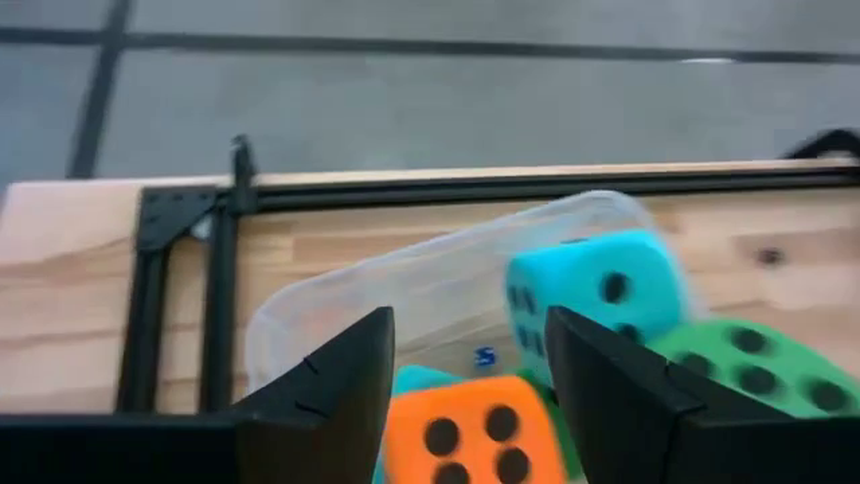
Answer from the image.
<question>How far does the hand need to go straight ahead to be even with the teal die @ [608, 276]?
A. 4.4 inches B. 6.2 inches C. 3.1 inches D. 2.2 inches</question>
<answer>A. 4.4 inches</answer>
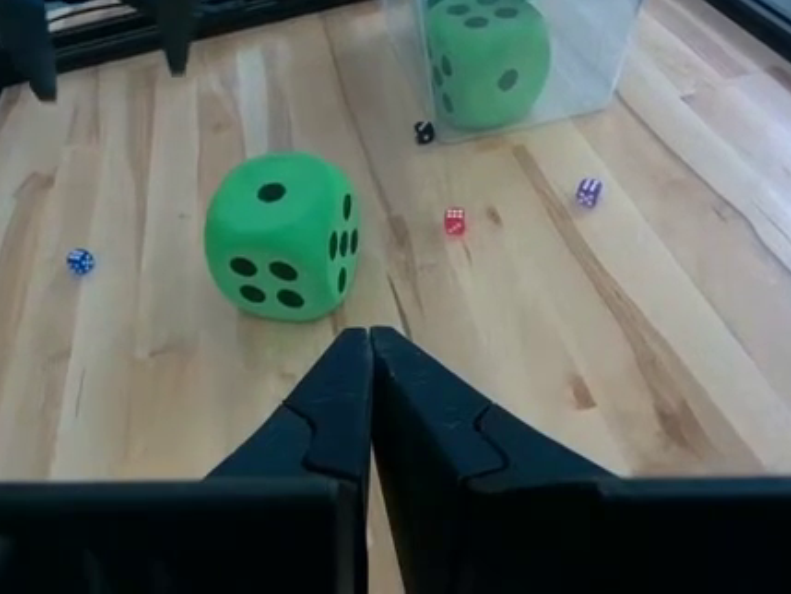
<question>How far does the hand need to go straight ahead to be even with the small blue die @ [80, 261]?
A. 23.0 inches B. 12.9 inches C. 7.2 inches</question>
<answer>B. 12.9 inches</answer>
